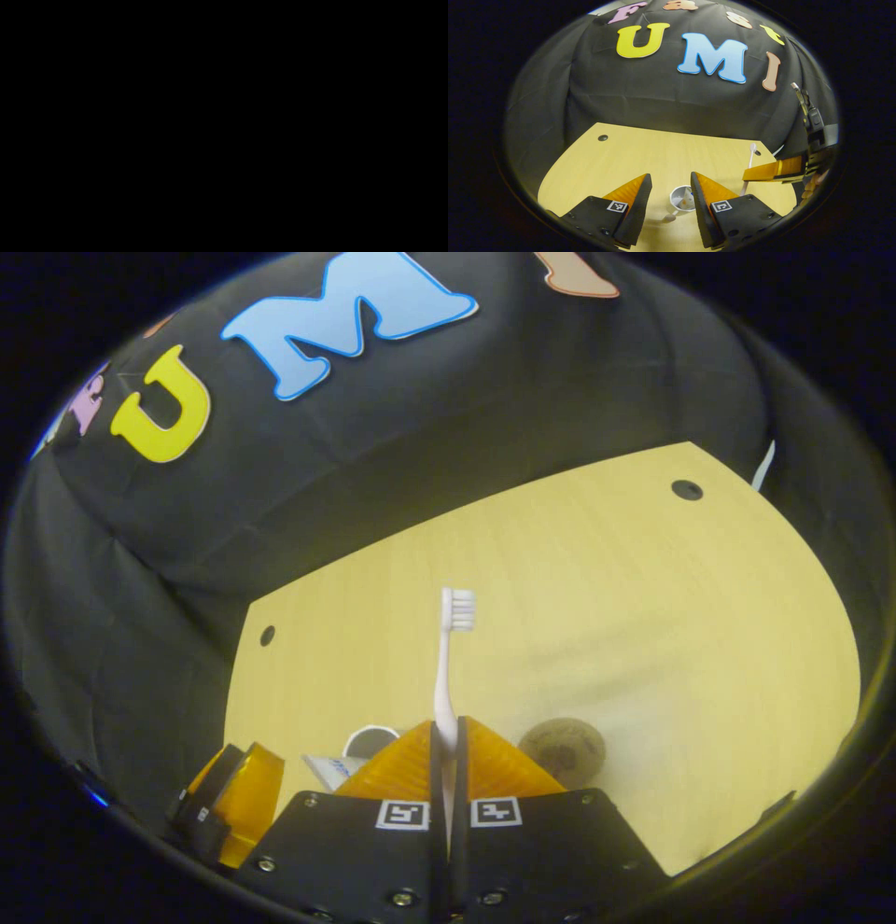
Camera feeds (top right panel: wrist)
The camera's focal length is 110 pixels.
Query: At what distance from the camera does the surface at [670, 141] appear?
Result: about 59.9cm
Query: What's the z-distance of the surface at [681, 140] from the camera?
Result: about 62.7cm
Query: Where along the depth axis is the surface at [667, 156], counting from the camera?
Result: about 49.4cm
